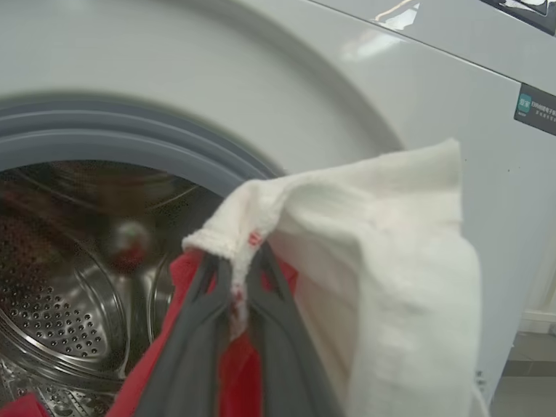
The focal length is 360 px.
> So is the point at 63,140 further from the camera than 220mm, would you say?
no
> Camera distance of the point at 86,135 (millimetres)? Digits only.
152
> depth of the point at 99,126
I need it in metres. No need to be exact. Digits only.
0.15
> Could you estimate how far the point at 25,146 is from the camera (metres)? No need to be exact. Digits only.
0.14
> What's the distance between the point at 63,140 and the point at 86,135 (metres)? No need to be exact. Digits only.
0.01
